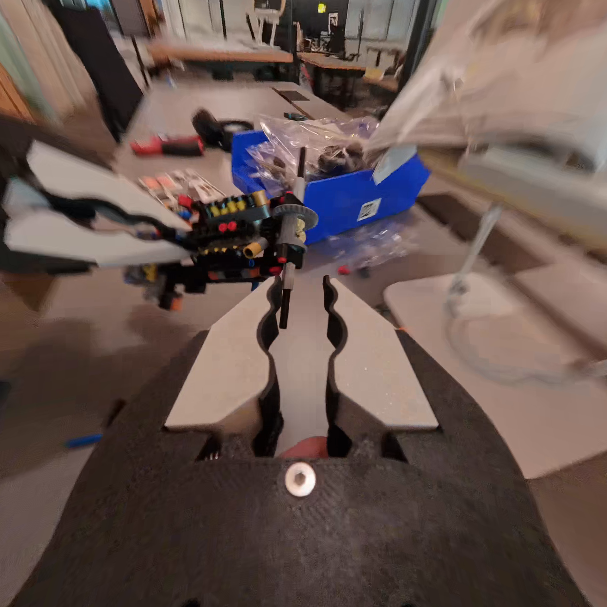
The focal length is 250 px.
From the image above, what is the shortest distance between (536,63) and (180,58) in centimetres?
178.4

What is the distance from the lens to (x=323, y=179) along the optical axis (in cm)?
34.7

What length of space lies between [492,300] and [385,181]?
0.741 feet

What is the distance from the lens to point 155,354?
0.254m

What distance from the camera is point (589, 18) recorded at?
145 millimetres

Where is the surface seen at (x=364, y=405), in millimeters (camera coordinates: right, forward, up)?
(16, 67, -27)

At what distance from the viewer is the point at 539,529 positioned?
0.047 m

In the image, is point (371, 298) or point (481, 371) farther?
point (371, 298)

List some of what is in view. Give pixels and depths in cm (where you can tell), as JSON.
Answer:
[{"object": "black axle", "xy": [284, 305]}, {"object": "assembly", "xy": [229, 229], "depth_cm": 15.8}]

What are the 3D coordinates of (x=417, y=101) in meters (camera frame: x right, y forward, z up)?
(0.109, 0.242, 0.192)

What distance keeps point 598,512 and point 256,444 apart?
10.52 inches

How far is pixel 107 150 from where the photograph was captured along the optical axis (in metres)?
2.547

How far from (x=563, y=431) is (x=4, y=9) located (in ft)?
16.919

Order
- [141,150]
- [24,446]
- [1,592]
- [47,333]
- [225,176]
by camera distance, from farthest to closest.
1. [141,150]
2. [225,176]
3. [47,333]
4. [24,446]
5. [1,592]

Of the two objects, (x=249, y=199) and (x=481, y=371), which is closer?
(x=249, y=199)

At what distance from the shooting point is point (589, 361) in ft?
0.938

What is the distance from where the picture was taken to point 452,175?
209 millimetres

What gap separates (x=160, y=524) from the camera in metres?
0.043
